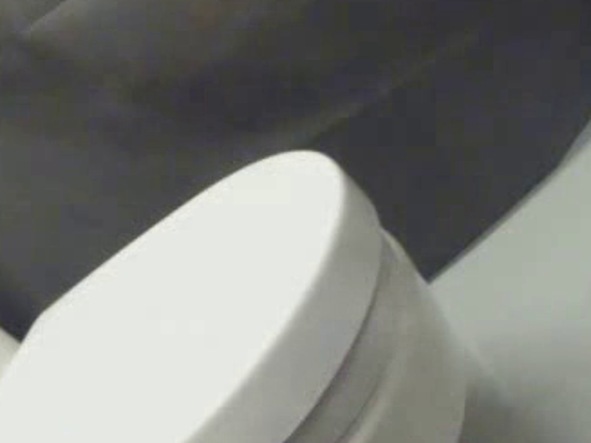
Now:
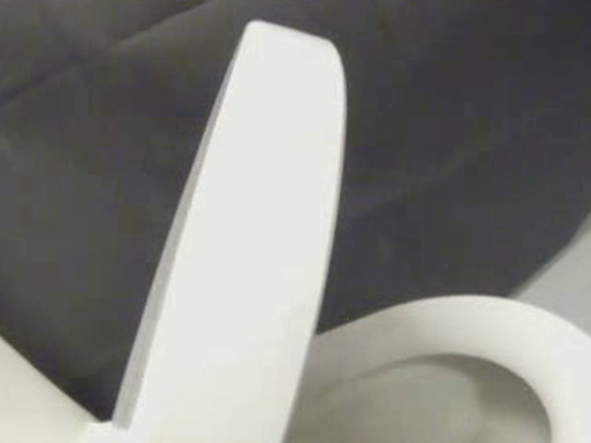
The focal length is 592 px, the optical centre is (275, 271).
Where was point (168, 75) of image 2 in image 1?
[68, 48]
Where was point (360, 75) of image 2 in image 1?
[252, 16]
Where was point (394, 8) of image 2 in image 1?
out of view
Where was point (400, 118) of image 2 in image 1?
[314, 55]
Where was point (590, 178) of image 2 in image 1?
[564, 98]
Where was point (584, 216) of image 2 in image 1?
[570, 140]
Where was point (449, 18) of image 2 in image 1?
out of view
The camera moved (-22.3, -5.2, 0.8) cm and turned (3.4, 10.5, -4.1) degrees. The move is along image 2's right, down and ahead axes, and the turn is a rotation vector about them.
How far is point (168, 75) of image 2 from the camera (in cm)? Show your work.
Same point in image 1: (68, 48)
Lens distortion: too large to triangulate
Depth by eye ≈ 61.9 cm
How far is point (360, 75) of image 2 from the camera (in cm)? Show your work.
Same point in image 1: (252, 16)
Lens distortion: too large to triangulate
Depth by eye ≈ 68.7 cm
